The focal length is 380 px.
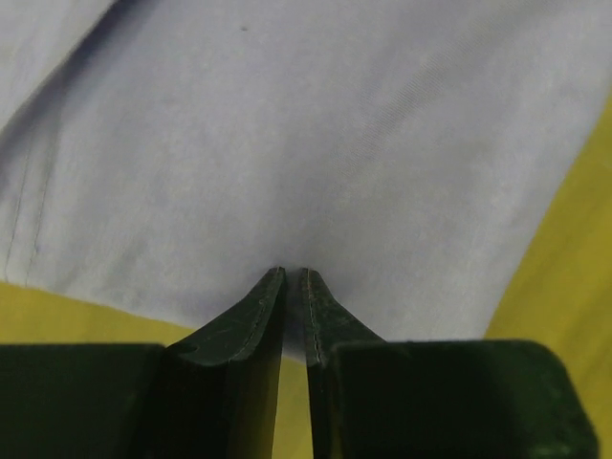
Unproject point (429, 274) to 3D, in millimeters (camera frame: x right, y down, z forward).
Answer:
(48, 16, 148)

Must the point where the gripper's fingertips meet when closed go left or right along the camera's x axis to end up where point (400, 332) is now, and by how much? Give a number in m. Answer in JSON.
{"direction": "right", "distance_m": 0.044}

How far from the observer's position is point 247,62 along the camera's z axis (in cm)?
13.0

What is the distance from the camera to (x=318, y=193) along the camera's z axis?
5.55 inches

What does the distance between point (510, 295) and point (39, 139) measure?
0.194m

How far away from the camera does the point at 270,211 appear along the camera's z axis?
5.65 inches

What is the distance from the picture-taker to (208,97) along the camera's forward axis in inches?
5.25

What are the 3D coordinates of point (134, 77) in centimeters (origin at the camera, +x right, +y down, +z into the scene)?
(-6.2, -5.6, 13.2)

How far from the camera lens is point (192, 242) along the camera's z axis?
0.148 m

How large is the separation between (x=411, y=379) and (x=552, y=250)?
0.144m

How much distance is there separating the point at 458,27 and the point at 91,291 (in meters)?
0.170

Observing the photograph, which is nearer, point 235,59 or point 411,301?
point 235,59

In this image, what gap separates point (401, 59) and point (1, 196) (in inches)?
6.28

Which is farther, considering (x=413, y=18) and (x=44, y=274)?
(x=44, y=274)

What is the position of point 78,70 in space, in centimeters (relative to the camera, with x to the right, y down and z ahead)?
(-8.2, -5.9, 13.2)

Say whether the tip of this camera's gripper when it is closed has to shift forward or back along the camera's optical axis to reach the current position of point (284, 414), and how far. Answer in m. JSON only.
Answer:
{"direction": "forward", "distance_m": 0.022}

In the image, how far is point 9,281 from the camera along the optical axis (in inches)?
6.12

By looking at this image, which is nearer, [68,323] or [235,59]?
[235,59]

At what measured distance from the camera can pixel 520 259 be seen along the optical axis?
14.7 centimetres

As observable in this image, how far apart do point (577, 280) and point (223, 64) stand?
16.0cm

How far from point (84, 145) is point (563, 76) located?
174mm

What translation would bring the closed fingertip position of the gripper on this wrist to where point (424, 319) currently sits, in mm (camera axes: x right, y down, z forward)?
(53, 18, 3)

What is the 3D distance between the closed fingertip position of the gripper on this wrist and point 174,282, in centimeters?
4.9

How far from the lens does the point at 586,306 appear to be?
6.00 inches

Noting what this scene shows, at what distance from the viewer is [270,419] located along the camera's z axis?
106 millimetres
